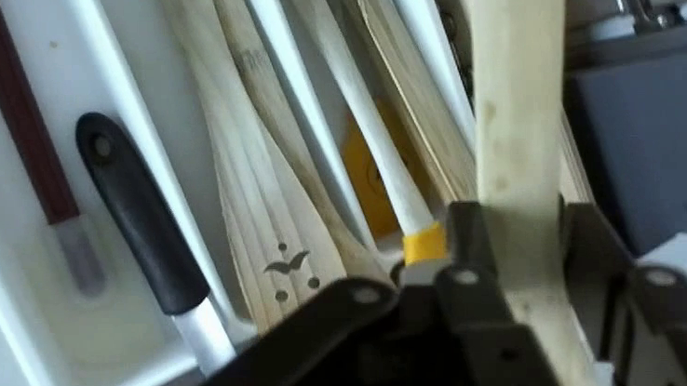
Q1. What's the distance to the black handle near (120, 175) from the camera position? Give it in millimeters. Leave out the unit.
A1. 370

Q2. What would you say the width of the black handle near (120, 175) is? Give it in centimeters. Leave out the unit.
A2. 2.7

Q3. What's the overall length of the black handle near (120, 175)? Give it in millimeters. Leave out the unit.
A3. 121

